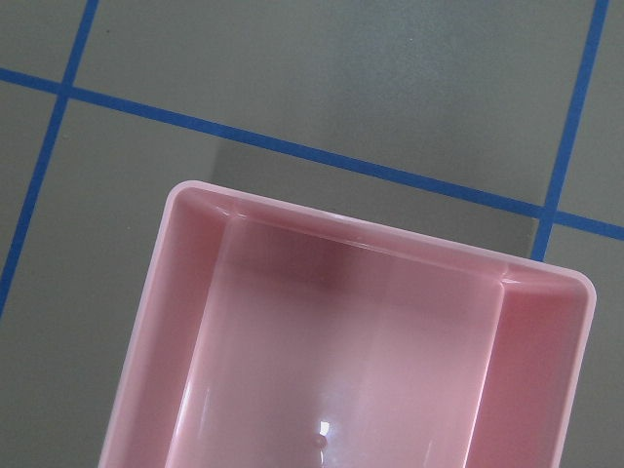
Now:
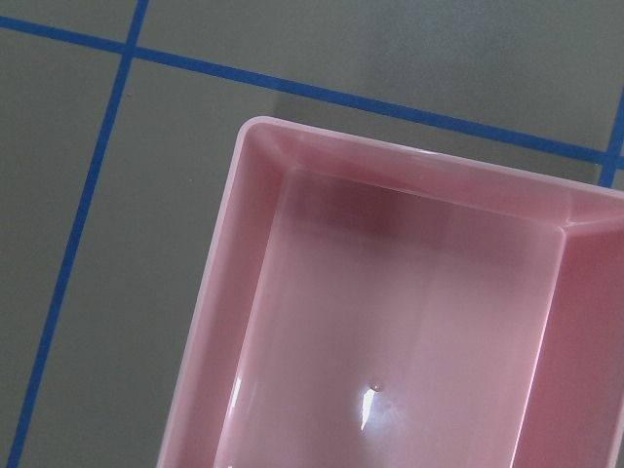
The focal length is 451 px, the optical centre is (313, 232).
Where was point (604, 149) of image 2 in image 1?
[542, 204]
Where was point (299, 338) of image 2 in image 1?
[240, 393]
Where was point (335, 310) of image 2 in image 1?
[278, 364]
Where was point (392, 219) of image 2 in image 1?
[335, 271]
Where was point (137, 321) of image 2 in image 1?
[71, 375]
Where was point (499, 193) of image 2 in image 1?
[437, 254]
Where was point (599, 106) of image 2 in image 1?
[536, 162]
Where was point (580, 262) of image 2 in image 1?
[517, 319]
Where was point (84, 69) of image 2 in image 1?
[16, 109]
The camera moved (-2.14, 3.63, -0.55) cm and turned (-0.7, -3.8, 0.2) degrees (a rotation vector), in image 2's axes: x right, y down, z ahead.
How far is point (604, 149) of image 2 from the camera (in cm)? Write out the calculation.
In image 1: (542, 204)
Lens distortion: small
Without the rotation = (542, 204) rotated by (0.7, 3.8, -0.2) degrees = (581, 196)
Disparity in y = 196 − 149 = 47 px
Pixels from centre = 196 − 232 = -36 px
Depth = (focal length × move down − pixels from centre × move ahead) / disparity = (451 × 3.63 − (-36) × (-0.55)) / 47 = (1637.13 − 19.8) / 47 = 1617.33 / 47 = 34.4 cm
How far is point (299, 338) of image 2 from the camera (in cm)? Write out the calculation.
In image 1: (240, 393)
Lens distortion: small
Without the rotation = (240, 393) rotated by (0.7, 3.8, -0.2) degrees = (271, 386)
Disparity in y = 386 − 338 = 48 px
Pixels from centre = 386 − 232 = 154 px
Depth = (focal length × move down − pixels from centre × move ahead) / disparity = (451 × 3.63 − 154 × (-0.55)) / 48 = (1637.13 − (-84.7)) / 48 = 1721.83 / 48 = 35.9 cm
